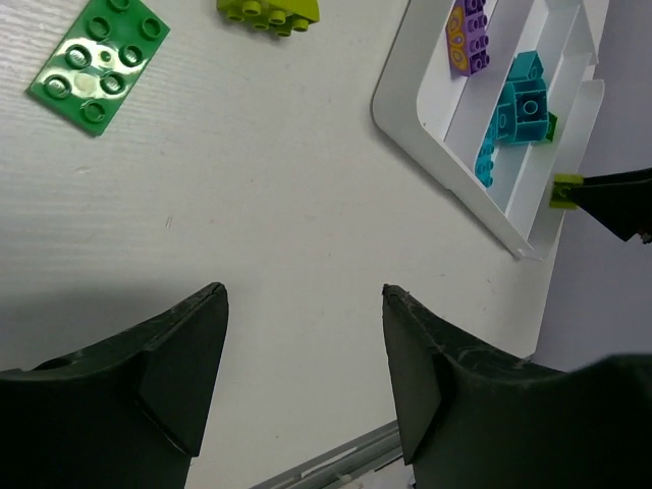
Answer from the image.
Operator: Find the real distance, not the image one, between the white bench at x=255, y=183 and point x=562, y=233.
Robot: 25.4 in
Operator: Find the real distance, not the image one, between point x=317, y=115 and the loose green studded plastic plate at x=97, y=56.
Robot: 5.5 in
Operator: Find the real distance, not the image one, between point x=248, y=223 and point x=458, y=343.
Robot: 7.4 in
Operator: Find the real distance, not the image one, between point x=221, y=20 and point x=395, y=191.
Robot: 7.6 in
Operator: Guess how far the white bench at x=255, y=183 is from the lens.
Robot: 10.0 in
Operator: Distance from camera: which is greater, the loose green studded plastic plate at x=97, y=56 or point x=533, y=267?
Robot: Point x=533, y=267
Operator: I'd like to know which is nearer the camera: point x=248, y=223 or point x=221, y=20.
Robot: Point x=221, y=20
